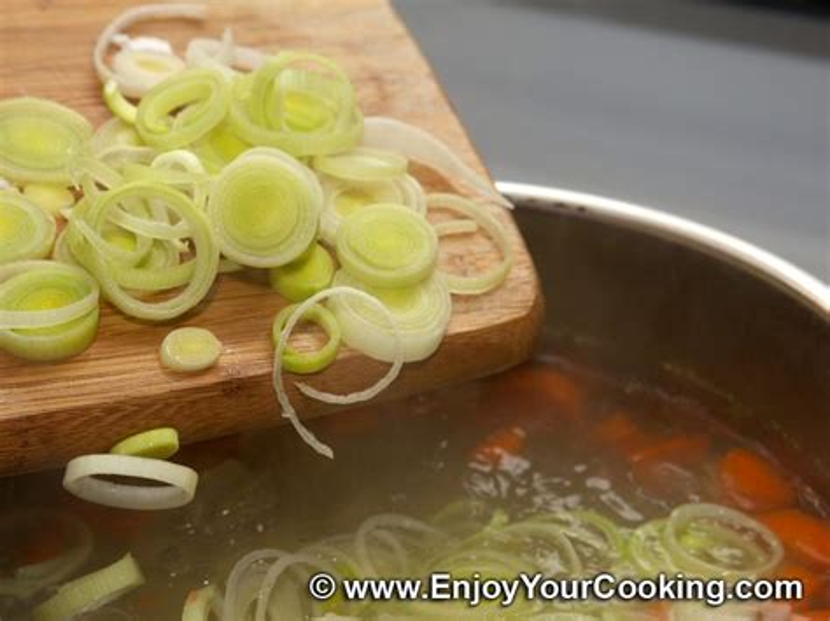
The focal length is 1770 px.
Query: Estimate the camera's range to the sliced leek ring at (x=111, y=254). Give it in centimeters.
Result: approx. 43.2 centimeters
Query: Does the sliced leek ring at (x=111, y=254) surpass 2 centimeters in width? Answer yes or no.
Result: yes
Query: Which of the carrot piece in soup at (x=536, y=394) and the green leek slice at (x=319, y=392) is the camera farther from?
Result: the carrot piece in soup
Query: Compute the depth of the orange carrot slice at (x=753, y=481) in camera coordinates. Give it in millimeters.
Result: approx. 502 millimeters
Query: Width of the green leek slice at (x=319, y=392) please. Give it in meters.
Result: approx. 0.028 meters
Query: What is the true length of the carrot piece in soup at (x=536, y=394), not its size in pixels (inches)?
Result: approx. 1.1 inches
